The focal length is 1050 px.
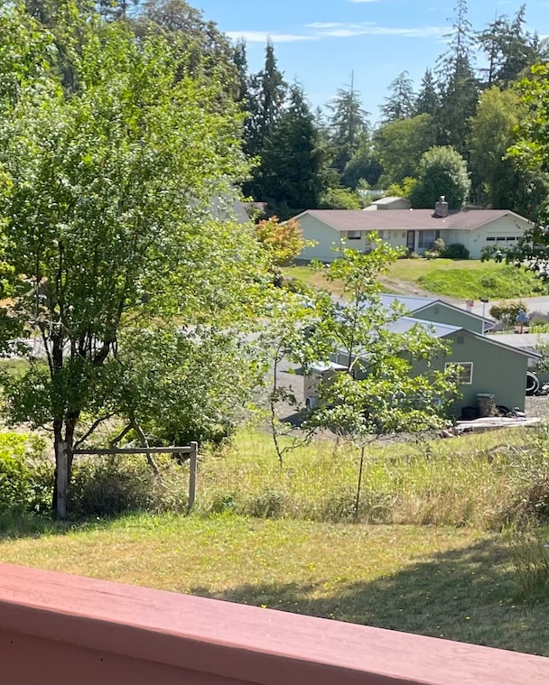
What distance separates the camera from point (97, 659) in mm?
1178

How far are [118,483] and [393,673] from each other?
557 inches

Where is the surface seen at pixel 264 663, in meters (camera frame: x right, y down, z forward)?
(-0.01, 0.31, 1.06)

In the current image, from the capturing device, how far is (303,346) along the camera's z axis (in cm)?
1602

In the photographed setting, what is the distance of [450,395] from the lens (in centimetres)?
1742

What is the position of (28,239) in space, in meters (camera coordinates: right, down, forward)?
(-3.22, -1.36, 13.76)

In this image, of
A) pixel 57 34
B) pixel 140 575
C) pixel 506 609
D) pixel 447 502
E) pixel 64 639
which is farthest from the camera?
pixel 57 34

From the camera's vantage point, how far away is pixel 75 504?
48.3ft

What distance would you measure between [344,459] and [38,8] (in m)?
7.74

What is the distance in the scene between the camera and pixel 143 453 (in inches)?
594

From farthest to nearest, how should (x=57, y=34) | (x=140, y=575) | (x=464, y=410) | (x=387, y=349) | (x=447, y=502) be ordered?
1. (x=464, y=410)
2. (x=387, y=349)
3. (x=57, y=34)
4. (x=447, y=502)
5. (x=140, y=575)

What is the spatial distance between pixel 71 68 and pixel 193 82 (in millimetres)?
2656

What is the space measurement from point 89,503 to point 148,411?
1609 millimetres

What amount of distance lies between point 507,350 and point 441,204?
1409 inches

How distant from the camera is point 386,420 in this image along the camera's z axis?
52.3ft

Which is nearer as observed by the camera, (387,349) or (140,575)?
(140,575)

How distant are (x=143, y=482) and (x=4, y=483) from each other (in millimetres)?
1943

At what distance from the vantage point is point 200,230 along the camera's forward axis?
46.4 ft

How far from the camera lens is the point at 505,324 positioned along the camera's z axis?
41.5 meters

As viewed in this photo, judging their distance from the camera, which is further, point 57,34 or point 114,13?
point 114,13

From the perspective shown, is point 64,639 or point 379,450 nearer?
point 64,639

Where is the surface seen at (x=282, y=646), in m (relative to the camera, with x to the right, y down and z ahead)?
(0.01, 0.30, 1.07)

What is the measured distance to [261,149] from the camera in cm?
6382
